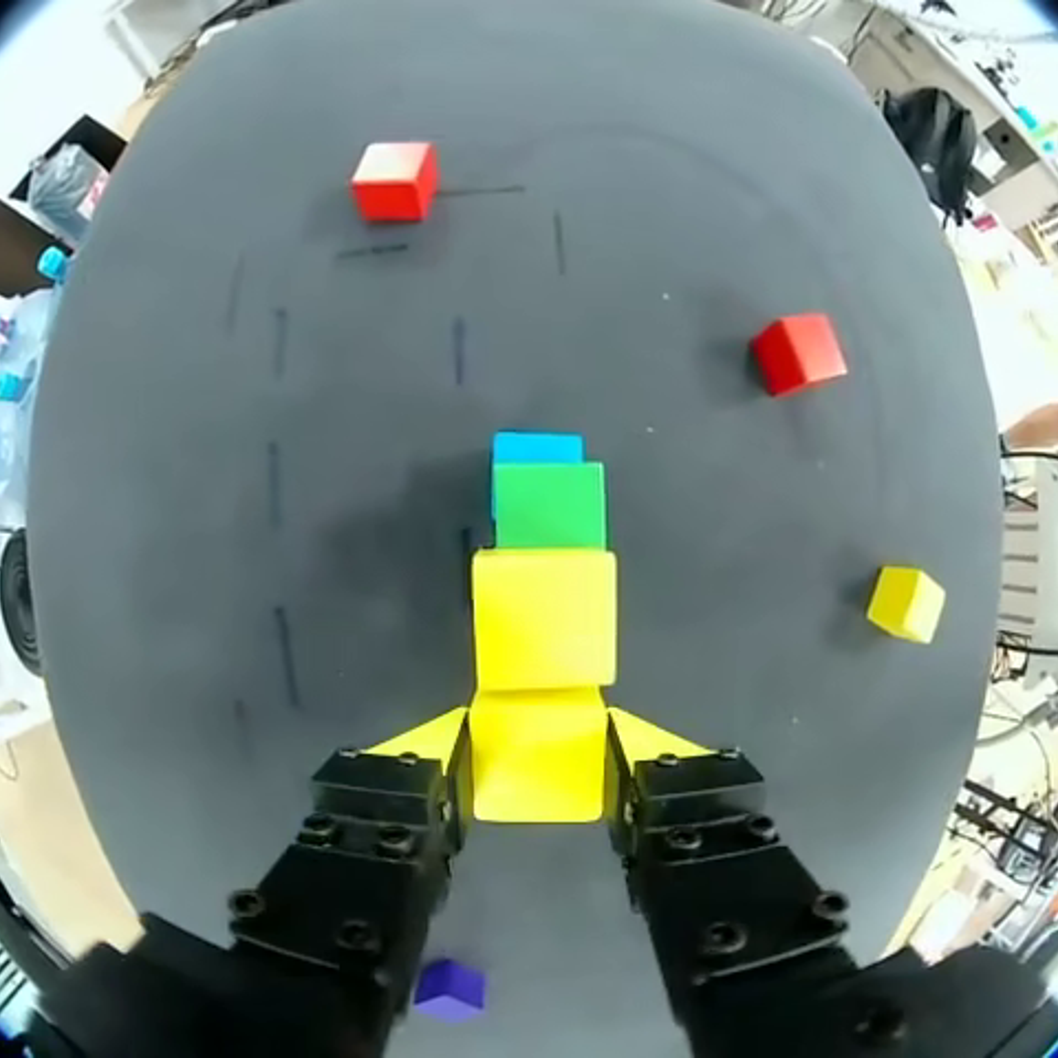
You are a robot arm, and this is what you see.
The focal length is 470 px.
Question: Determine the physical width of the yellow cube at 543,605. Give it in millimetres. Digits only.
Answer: 30

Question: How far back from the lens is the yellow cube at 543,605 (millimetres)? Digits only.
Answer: 98

